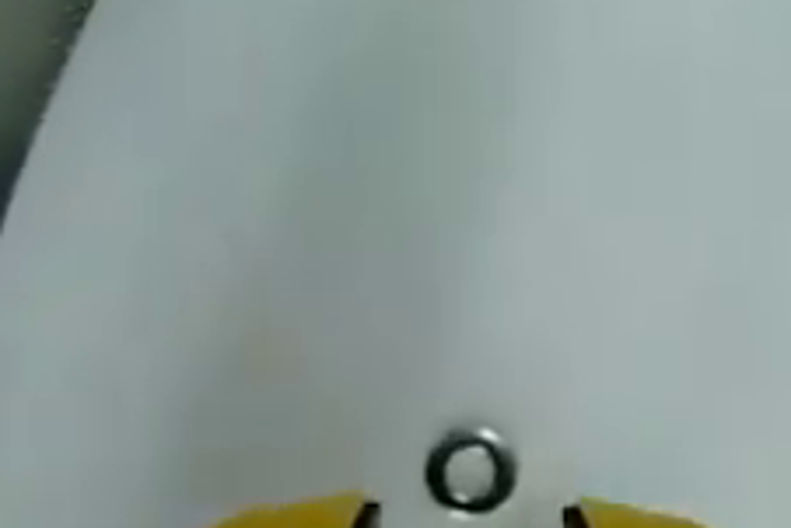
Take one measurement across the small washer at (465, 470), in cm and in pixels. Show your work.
Actual size ~ 2.0 cm
Endpoints: (425, 470), (516, 470)
Size in pixels = 516 - 425 = 91 px
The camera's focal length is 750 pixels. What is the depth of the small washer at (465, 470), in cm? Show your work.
Distance = focal length * actual size / size in pixels = 750 * 2.0 / 91 = 16.5 cm
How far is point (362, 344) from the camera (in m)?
0.159
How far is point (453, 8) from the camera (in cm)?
18.0
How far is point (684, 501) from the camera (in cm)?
14.9
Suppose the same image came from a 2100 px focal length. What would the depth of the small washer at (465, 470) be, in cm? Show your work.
Distance = focal length * actual size / size in pixels = 2100 * 2.0 / 91 = 46.2 cm
